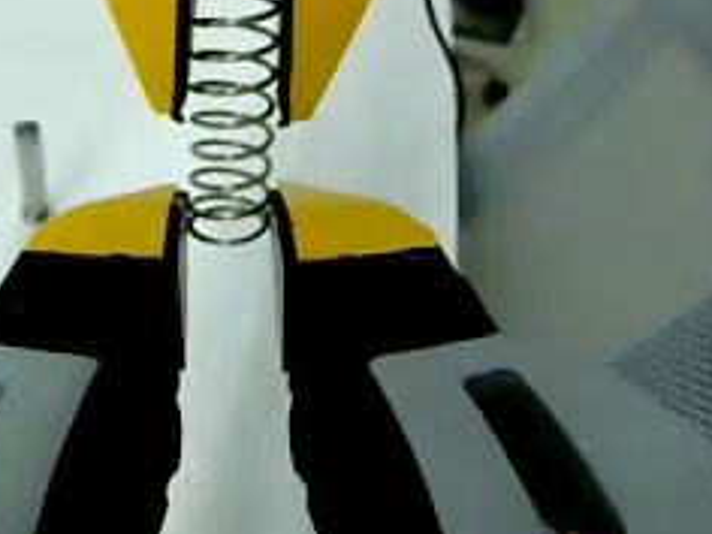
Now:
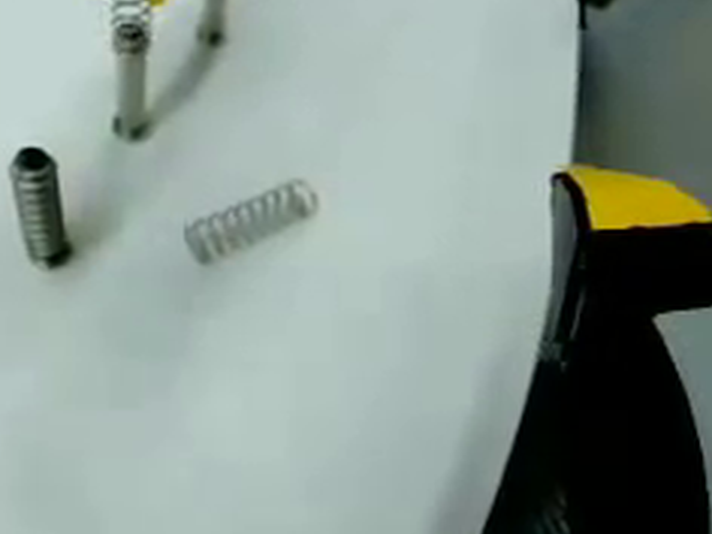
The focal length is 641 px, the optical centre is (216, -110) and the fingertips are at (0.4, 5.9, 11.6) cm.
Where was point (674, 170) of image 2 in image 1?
[554, 310]
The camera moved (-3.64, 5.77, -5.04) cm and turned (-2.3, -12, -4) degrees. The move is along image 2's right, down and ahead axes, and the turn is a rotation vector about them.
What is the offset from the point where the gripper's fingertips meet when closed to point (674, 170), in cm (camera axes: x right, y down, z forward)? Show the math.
Same point in image 1: (554, 310)
Lens distortion: too large to triangulate
Depth by eye ≈ 22.2 cm
Right of the camera ≈ 21.5 cm
Down from the camera ≈ 13.1 cm
From the fingertips = (right, down, depth) − fingertips = (21.5, 13.1, 22.2) − (0.4, 5.9, 11.6) = (21.1, 7.2, 10.6) cm
If I closed now, would that point be between the fingertips? no
